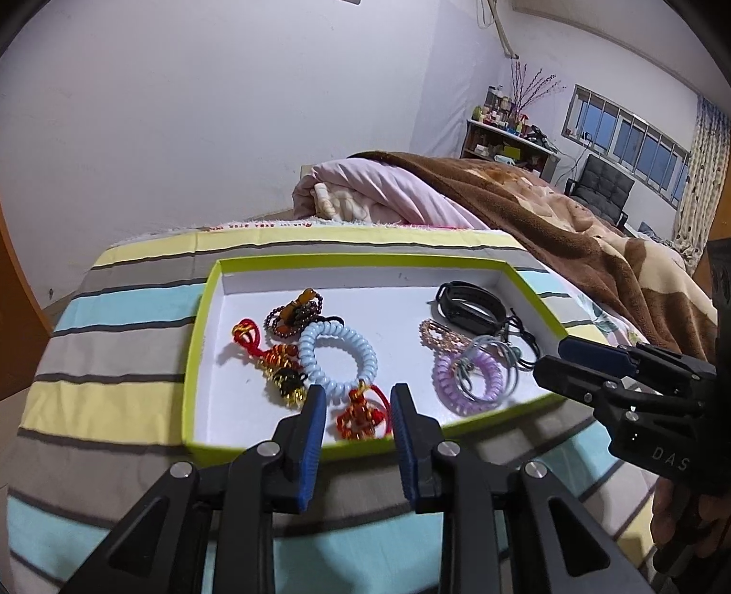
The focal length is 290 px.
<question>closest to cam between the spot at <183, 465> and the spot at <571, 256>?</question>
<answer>spot at <183, 465></answer>
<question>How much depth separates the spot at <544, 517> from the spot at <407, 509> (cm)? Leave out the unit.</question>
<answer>7.9</answer>
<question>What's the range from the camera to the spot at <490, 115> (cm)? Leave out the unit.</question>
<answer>190.2</answer>
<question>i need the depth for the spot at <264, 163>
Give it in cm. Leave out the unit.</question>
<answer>111.0</answer>
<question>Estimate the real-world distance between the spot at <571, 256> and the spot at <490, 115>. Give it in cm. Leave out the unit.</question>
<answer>200.8</answer>
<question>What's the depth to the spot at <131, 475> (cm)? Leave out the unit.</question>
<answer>9.8</answer>
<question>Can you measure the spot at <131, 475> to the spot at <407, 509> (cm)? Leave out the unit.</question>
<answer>15.3</answer>
